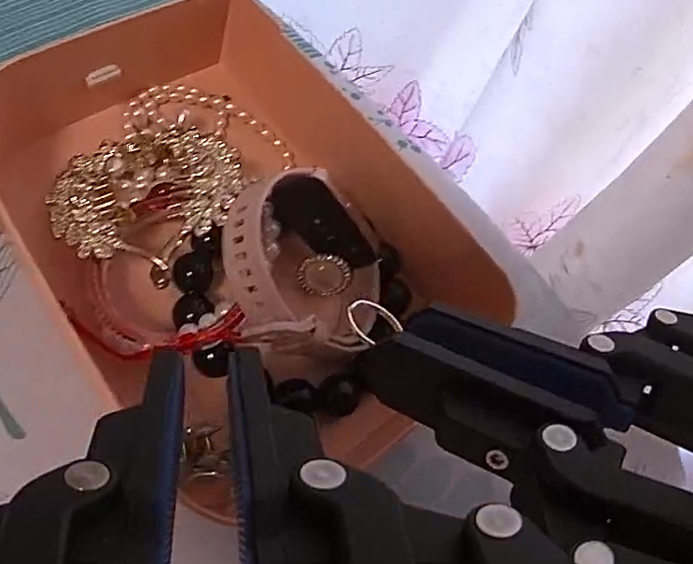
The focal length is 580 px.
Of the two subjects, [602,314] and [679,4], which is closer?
[679,4]

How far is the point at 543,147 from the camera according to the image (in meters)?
0.314

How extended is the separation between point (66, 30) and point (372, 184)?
166mm

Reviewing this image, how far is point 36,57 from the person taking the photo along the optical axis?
16.7cm

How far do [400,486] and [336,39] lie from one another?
13.08 inches

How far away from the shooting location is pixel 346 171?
0.222 meters

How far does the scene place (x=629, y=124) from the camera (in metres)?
0.281

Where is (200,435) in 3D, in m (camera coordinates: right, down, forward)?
(-0.044, 0.049, 0.172)

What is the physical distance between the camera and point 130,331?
17.0cm

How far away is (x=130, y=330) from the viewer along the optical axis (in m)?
0.170

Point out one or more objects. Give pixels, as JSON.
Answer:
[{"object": "pearl necklace", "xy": [177, 103]}]

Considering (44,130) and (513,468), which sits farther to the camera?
(44,130)

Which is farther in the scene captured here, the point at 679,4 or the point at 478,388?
the point at 679,4

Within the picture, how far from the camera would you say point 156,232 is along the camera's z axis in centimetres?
19.6

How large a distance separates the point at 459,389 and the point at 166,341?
0.094m

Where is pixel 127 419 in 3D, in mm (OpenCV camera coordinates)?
(-37, 25, 94)

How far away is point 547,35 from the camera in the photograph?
0.273 m

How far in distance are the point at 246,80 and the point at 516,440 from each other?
7.70 inches
